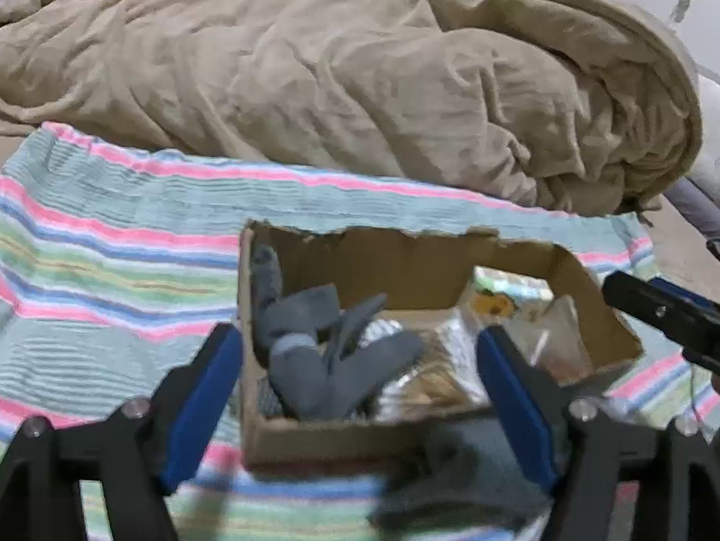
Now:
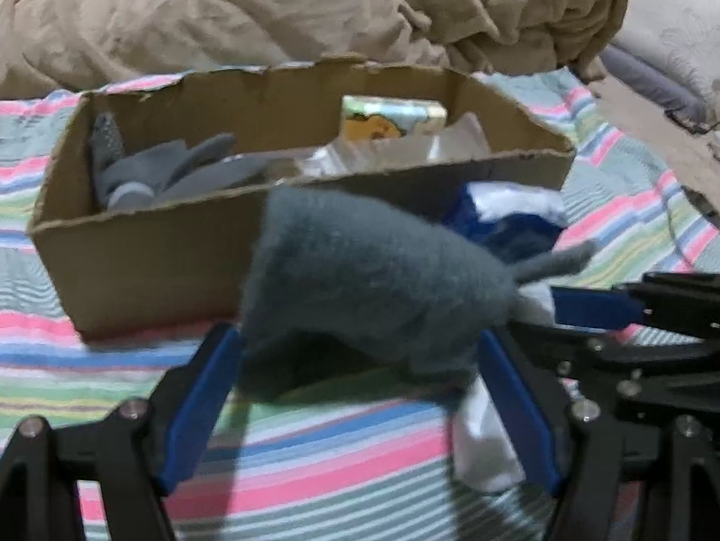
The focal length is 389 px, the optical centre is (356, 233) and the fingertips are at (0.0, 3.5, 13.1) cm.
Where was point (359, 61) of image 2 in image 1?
[493, 234]
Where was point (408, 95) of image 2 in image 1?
[523, 272]
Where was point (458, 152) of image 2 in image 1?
[560, 349]
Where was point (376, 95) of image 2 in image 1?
[500, 269]
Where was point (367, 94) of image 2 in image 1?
[493, 267]
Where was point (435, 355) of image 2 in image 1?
[527, 507]
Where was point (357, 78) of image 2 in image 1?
[487, 248]
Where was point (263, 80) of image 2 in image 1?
[415, 243]
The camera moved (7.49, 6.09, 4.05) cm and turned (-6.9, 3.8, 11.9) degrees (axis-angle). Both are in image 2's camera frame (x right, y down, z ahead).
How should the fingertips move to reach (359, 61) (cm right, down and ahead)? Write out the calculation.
In image 1: (493, 234)
Lens distortion: too large to triangulate
Depth ≈ 23.3 cm
Right of the camera ≈ 0.2 cm
Down from the camera ≈ -11.0 cm
From the fingertips = (right, down, depth) − fingertips = (0.2, -11.0, 23.3) − (0.0, 3.5, 13.1) = (0.2, -14.5, 10.2) cm
Would the fingertips close on that exact spot? no
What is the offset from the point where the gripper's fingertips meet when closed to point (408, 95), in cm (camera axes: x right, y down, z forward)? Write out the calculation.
In image 1: (523, 272)
Lens distortion: small
Corrected for the turn = (523, 272) rotated by (6.9, -3.8, -11.9) degrees = (493, 193)
Disparity in y = 193 − 95 = 98 px
Pixels from centre = 193 − 233 = -40 px
Depth = (focal length × move down − pixels from centre × move ahead) / disparity = (389 × 6.09 − (-40) × 4.05) / 98 = (2369.01 − (-162)) / 98 = 2531.01 / 98 = 25.8 cm
Right of the camera ≈ 3.6 cm
Down from the camera ≈ -9.6 cm
From the fingertips = (right, down, depth) − fingertips = (3.6, -9.6, 25.8) − (0.0, 3.5, 13.1) = (3.6, -13.1, 12.7) cm
Would the fingertips close on that exact spot? no
